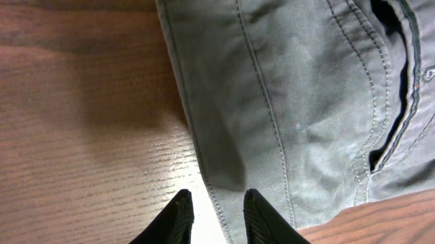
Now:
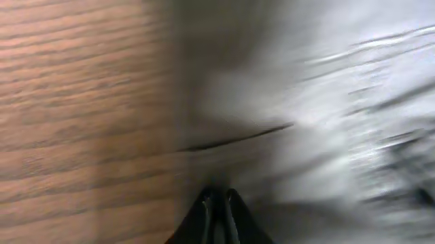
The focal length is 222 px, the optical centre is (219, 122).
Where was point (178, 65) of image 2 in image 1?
out of view
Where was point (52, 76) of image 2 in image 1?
out of view
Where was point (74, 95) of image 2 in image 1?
out of view
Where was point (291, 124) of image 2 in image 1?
out of view
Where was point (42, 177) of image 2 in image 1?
out of view
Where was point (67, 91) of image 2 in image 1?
out of view
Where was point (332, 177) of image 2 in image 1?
out of view
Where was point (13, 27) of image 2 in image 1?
out of view
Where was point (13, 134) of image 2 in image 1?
out of view
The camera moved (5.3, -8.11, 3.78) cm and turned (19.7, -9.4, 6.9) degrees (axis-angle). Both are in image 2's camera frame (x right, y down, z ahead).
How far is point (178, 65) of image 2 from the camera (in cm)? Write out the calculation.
Match in image 1: out of view, so can't triangulate
Estimated depth ~ 11.1 cm
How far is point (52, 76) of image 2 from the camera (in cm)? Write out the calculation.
Match in image 1: out of view, so can't triangulate
Estimated depth ~ 10.5 cm
